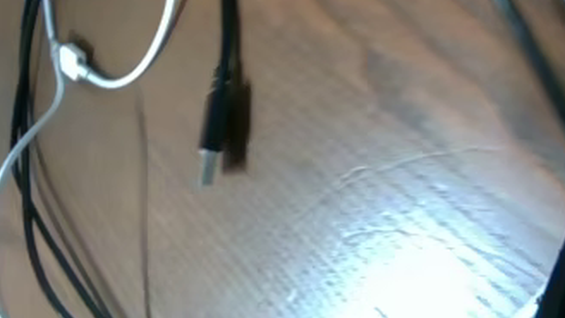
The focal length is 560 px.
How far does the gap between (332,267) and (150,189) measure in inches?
3.74

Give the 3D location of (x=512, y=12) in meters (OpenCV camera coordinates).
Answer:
(0.060, -0.038, 0.145)

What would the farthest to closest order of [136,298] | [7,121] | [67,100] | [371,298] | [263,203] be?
[7,121] → [67,100] → [136,298] → [263,203] → [371,298]

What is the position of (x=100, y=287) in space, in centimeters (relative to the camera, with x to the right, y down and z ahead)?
(-8.8, 6.2, 26.8)

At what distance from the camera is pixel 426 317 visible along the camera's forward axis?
0.545 ft

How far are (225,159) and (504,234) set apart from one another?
0.102 metres

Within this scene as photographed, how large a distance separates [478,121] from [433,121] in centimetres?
1.3

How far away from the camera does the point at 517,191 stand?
0.485 feet

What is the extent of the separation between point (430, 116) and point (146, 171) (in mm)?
130

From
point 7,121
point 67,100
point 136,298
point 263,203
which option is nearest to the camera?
point 263,203

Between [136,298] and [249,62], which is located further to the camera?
[136,298]

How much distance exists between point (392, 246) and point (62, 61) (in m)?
0.190

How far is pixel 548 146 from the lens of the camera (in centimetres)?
14.3

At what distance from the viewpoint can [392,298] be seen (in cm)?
17.2

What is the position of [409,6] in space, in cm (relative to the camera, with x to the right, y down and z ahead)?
(3.7, -4.5, 16.2)

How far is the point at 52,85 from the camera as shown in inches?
11.32

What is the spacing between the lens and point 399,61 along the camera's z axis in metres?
0.166

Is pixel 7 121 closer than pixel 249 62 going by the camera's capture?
No

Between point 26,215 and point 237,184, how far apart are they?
159 millimetres

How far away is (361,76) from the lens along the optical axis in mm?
174

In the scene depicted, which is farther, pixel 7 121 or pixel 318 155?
pixel 7 121

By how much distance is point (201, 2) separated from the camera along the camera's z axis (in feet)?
0.706

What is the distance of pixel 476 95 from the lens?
0.153 m
